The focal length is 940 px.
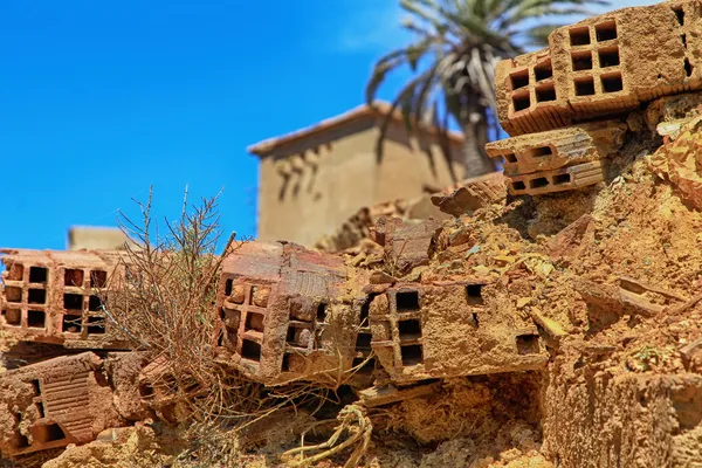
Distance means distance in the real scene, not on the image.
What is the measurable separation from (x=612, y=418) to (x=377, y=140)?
15.2 metres

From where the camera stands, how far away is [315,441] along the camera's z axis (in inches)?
289

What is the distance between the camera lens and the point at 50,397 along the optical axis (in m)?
7.67

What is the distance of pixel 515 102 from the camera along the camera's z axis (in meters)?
7.56

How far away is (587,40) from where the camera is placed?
7.29 meters

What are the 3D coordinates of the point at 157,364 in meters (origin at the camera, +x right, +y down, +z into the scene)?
(-1.57, 1.06, 7.64)

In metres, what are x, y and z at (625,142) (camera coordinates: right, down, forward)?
(2.13, -0.71, 7.31)

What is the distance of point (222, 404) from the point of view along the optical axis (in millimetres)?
7445

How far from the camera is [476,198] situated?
8.41 metres

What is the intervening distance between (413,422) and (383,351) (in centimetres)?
76

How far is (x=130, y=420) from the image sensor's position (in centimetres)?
774

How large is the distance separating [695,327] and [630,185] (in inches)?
75.3

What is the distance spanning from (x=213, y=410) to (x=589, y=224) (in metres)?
3.20

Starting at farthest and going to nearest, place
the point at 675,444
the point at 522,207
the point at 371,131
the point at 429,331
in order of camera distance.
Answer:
1. the point at 371,131
2. the point at 522,207
3. the point at 429,331
4. the point at 675,444

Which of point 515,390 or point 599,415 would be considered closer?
point 599,415

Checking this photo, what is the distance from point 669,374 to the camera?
4.95 m

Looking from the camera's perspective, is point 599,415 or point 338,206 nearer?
point 599,415

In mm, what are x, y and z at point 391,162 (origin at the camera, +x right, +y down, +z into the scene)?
(873, -1556, 20406)

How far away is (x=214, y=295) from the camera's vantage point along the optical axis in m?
7.75

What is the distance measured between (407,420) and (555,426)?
4.24ft

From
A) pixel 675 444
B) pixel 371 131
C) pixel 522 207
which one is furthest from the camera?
pixel 371 131

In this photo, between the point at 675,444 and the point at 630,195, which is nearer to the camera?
the point at 675,444

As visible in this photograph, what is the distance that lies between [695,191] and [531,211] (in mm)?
1522
